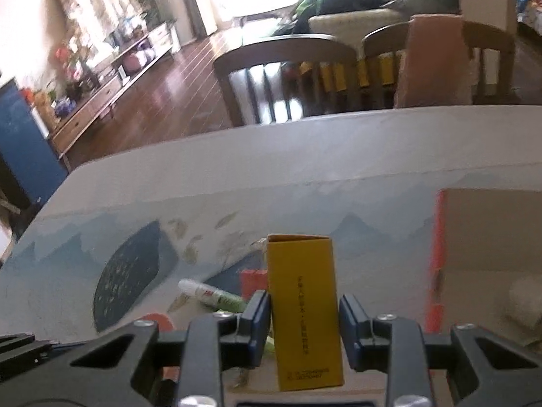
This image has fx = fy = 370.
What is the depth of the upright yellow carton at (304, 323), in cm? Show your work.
Physical span: about 6.4 cm
Opposite edges: (297, 235), (310, 389)
Span in pixels = sqrt((310 - 297)^2 + (389 - 235)^2) = 155 px
Distance from the camera = focal length * physical span / span in pixels = 370 * 6.4 / 155 = 15.3 cm
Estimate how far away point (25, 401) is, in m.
0.045
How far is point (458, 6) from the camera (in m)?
1.626
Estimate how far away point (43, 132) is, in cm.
203.7
